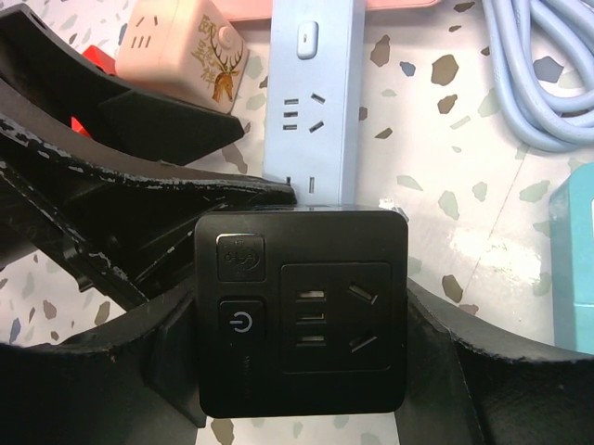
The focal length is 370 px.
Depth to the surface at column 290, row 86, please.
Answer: The depth of the surface at column 290, row 86 is 17.6 centimeters.
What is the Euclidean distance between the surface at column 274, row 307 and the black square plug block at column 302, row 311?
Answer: As the crow flies, the surface at column 274, row 307 to the black square plug block at column 302, row 311 is 0.8 centimeters.
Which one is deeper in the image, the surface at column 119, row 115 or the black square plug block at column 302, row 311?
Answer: Of the black square plug block at column 302, row 311 and the surface at column 119, row 115, the one with the larger depth is the surface at column 119, row 115.
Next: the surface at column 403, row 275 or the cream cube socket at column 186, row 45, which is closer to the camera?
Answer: Comparing how far the surface at column 403, row 275 and the cream cube socket at column 186, row 45 are from the camera, the nearer is the surface at column 403, row 275.
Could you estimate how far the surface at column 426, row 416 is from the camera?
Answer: In this image, the depth of the surface at column 426, row 416 is roughly 8.9 centimeters.
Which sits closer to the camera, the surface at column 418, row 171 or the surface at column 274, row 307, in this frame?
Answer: Weighing the surface at column 418, row 171 against the surface at column 274, row 307 for camera distance, the nearer is the surface at column 274, row 307.
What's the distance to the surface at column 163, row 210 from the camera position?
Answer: The distance between the camera and the surface at column 163, row 210 comes out to 14.0 centimeters.
